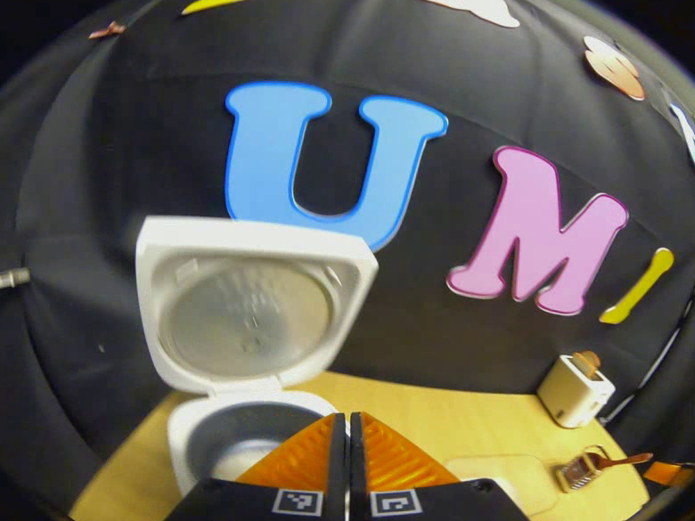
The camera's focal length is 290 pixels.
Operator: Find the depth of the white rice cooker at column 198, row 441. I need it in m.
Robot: Measured from the camera, the white rice cooker at column 198, row 441 is 0.236 meters away.
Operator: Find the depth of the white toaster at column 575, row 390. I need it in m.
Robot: Measured from the camera, the white toaster at column 575, row 390 is 0.502 meters away.
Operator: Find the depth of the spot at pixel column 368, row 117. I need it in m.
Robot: Measured from the camera, the spot at pixel column 368, row 117 is 0.374 meters away.
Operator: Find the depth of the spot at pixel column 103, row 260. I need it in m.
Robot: Measured from the camera, the spot at pixel column 103, row 260 is 0.469 meters away.
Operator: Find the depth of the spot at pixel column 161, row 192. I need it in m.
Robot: Measured from the camera, the spot at pixel column 161, row 192 is 0.428 meters away.
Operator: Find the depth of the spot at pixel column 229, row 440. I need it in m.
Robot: Measured from the camera, the spot at pixel column 229, row 440 is 0.301 meters away.
